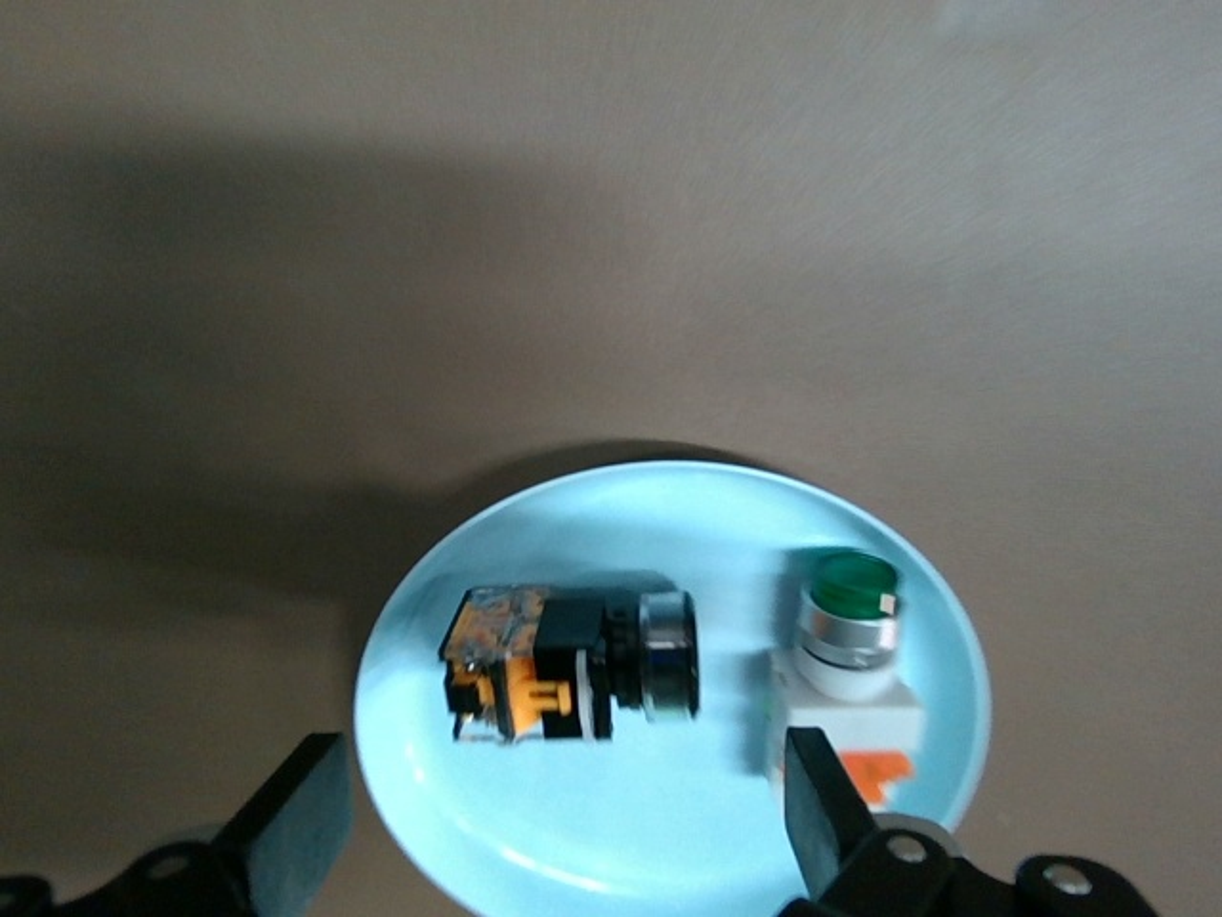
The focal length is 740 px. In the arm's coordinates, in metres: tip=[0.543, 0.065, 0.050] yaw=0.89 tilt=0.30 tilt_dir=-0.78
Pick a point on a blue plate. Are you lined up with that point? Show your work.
Blue plate: pixel (646, 822)
Spot straight below the gripper: (579, 668)
Error right in the picture ≈ 0.018 m
Error up in the picture ≈ -0.089 m
Picture right, in the arm's axes = (cos(yaw), sin(yaw)) = (cos(0.89), sin(0.89)) = (0.629, 0.777)
Picture up, in the arm's axes = (-sin(yaw), cos(yaw)) = (-0.777, 0.629)
Move = error right × picture right + error up × picture up = 0.018 × (0.629, 0.777) + (-0.089) × (-0.777, 0.629) = (0.080, -0.042) m
Target = tip + move = (0.543, 0.065) + (0.080, -0.042) = (0.623, 0.023) m
Distance to move = √(0.080² + (-0.042)²) = 0.090 m
Lined up (within 0.02 m)? 0.090 ≥ 0.02, so no
